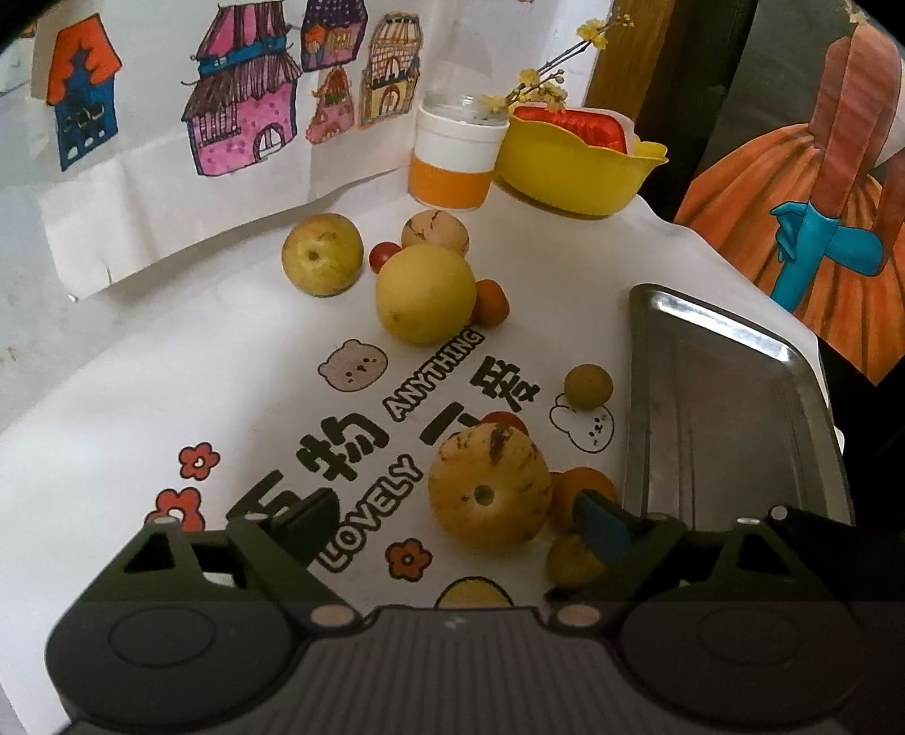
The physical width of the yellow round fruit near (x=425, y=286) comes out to 2.2 inches.
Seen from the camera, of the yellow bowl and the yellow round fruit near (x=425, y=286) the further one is the yellow bowl.
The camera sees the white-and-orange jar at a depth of 12.1 inches.
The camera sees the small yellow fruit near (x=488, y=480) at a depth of 6.0 inches.
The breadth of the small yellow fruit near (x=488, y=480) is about 1.8 inches.
